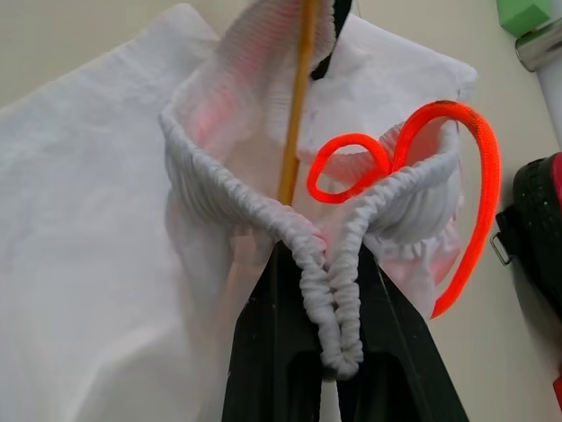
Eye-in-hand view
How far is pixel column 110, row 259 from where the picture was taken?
About 187 mm
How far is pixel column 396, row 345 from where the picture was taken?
About 56 mm
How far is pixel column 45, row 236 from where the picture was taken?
About 175 mm
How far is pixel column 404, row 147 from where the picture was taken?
About 99 mm
